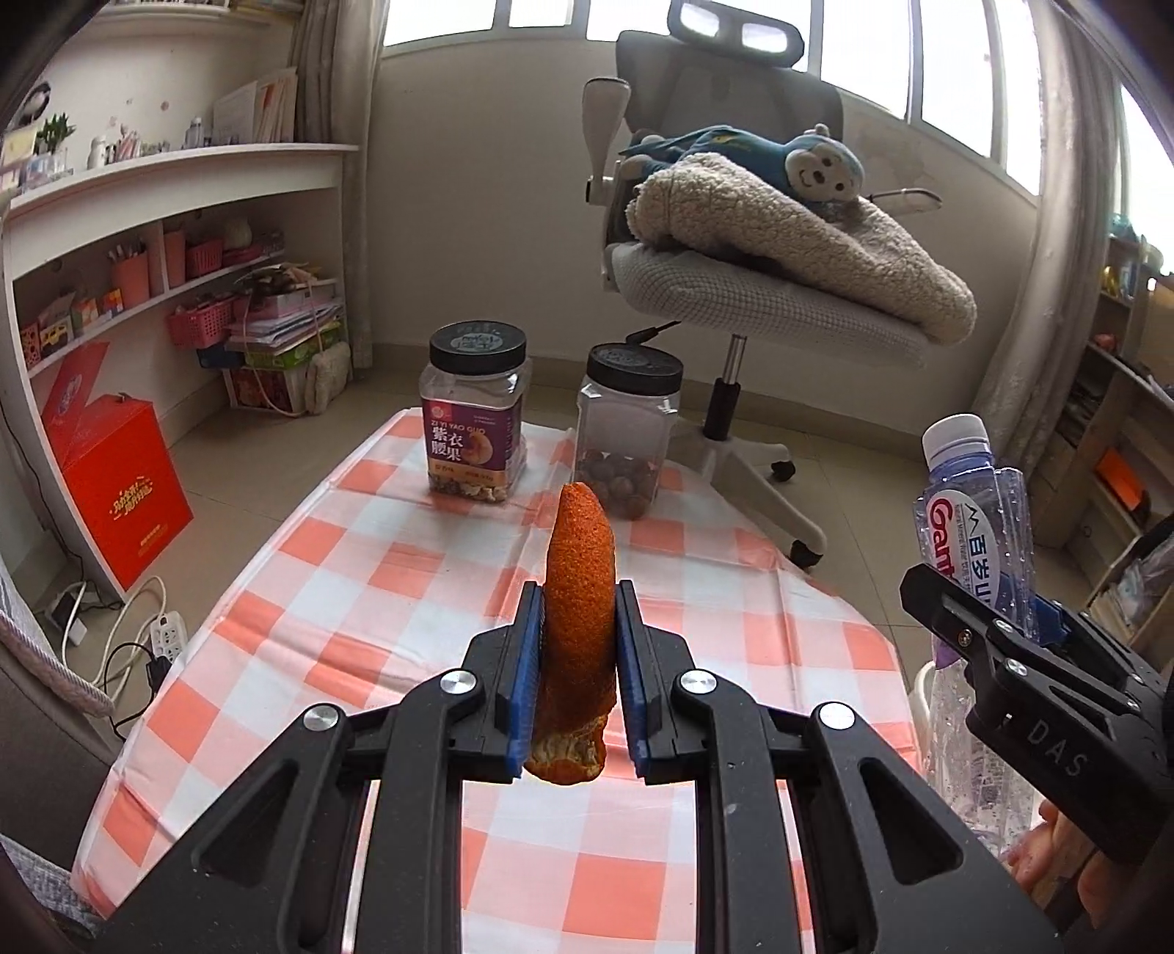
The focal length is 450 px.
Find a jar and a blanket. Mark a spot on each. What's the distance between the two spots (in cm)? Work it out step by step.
Jar: pixel (475, 382), depth ≈ 39.0 cm
Blanket: pixel (703, 203), depth ≈ 41.5 cm
Gap in the image plane ≈ 31.7 cm
Depth gap = 41.5 - 39.0 = 2.5 cm
Distance = sqrt(gap in the image plane^2 + depth gap^2) = sqrt(31.7^2 + 2.5^2) = 31.8 cm
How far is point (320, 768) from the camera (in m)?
0.05
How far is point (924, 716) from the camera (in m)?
0.28
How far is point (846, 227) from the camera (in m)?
0.48
